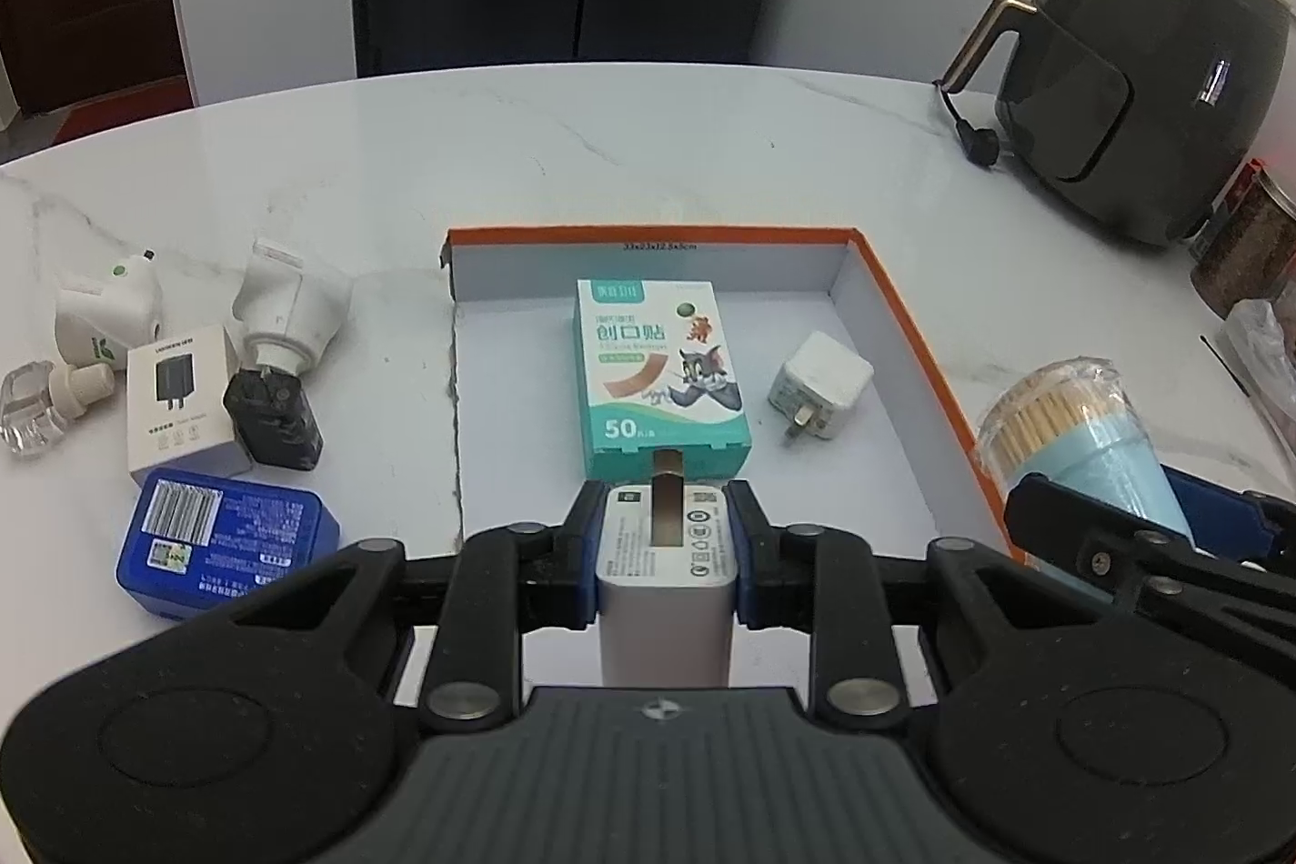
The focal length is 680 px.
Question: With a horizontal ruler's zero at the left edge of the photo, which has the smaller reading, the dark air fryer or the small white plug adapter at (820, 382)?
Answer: the small white plug adapter

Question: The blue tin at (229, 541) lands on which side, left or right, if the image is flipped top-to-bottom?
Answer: left

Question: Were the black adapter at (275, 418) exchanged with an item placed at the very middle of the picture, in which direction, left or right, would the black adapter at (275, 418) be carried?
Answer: right

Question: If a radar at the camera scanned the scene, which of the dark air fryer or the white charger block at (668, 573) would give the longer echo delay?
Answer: the dark air fryer

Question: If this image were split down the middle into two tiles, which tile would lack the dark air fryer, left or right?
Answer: left

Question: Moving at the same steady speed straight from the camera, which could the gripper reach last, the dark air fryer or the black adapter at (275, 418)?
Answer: the dark air fryer

